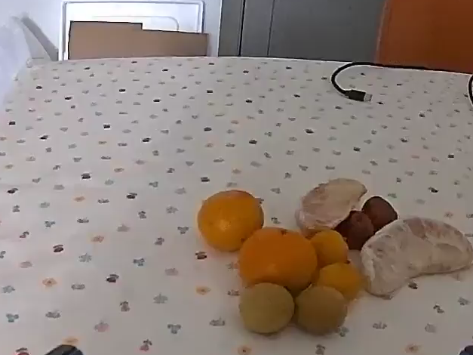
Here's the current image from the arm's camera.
Q: Suppose the photo fades out column by column, beginning on the left. Is the peeled pomelo wedge gone before the middle of the picture? Return JSON.
A: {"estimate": "no"}
Q: Trading the positions of the peeled pomelo wedge and the large orange @ column 276, row 258, which of them, the large orange @ column 276, row 258 or the peeled pomelo wedge, moves to the left? Return JSON.
A: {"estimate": "the peeled pomelo wedge"}
